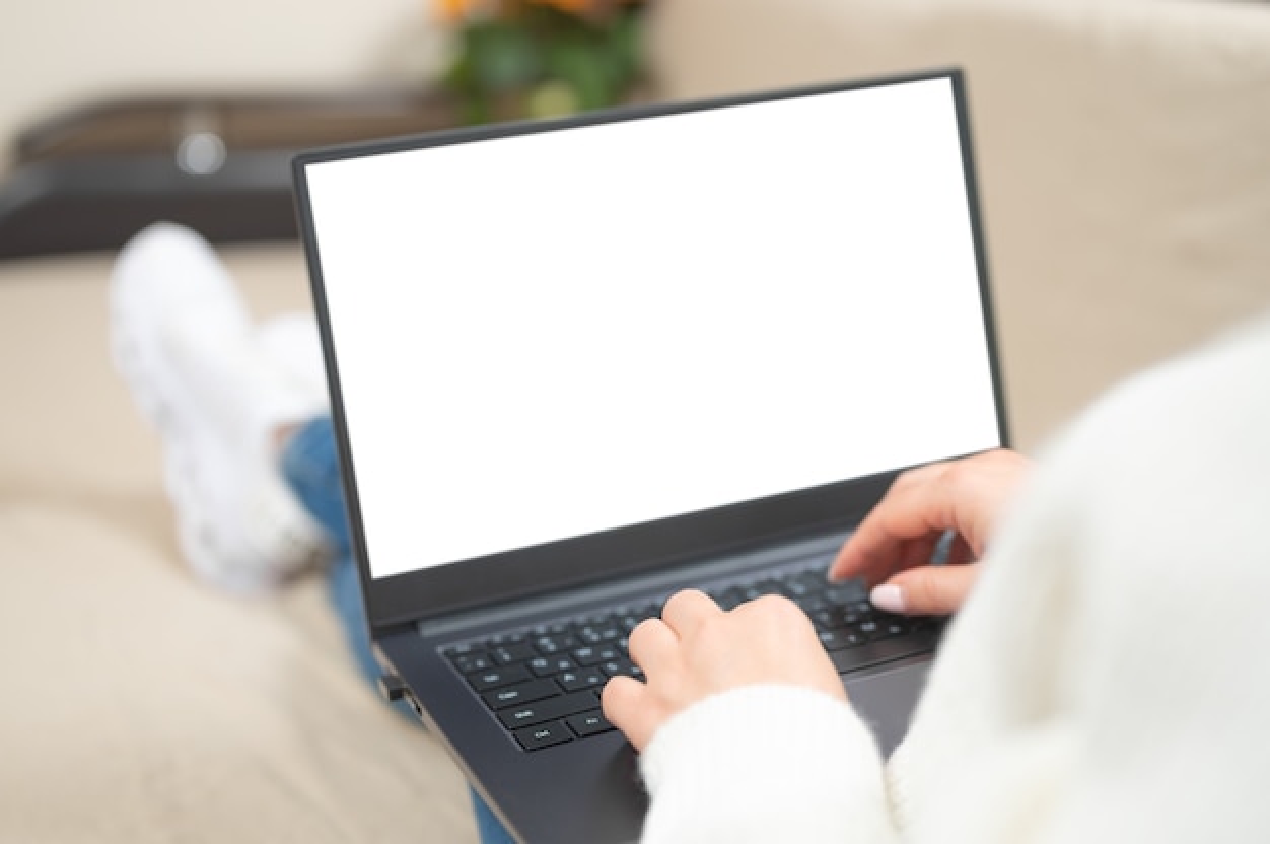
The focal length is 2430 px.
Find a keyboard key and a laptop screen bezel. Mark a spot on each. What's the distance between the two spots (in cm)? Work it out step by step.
Keyboard key: pixel (881, 652), depth ≈ 115.4 cm
Laptop screen bezel: pixel (627, 538), depth ≈ 124.7 cm
Gap in the image plane ≈ 13.0 cm
Depth gap = 124.7 - 115.4 = 9.3 cm
Straight-line distance = √(gap in the image plane² + depth gap²) = √(13.0² + 9.3²) = 16.0 cm
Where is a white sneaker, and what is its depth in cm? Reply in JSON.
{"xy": [212, 410], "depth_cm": 174.0}
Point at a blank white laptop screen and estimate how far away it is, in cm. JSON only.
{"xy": [648, 317], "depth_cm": 126.3}
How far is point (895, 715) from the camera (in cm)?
110.7
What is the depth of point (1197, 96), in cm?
159.4
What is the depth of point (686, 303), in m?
1.269
